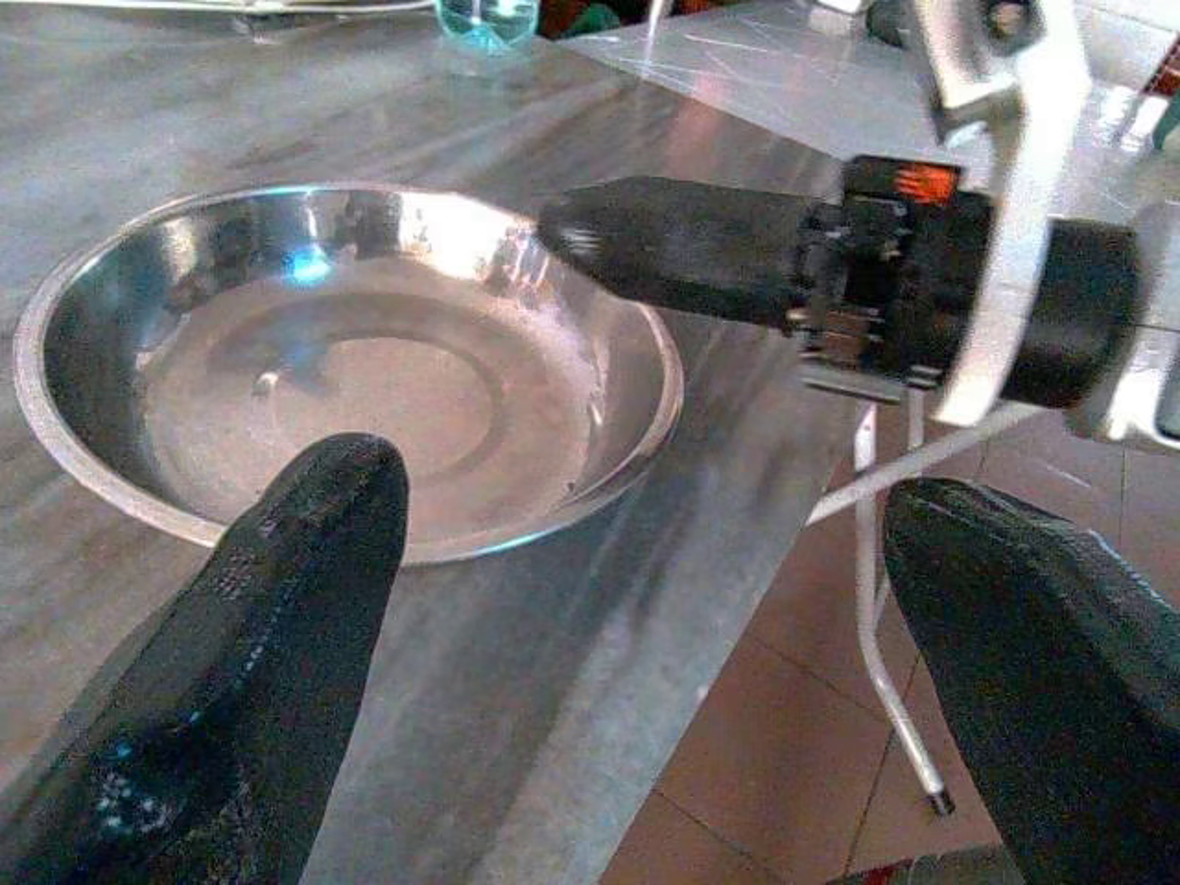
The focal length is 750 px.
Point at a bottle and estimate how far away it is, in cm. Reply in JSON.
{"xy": [482, 32], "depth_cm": 47.1}
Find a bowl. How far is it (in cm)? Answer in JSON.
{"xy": [244, 327], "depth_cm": 21.6}
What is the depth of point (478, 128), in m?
0.36
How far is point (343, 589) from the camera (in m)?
0.08
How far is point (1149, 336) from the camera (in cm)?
14.6
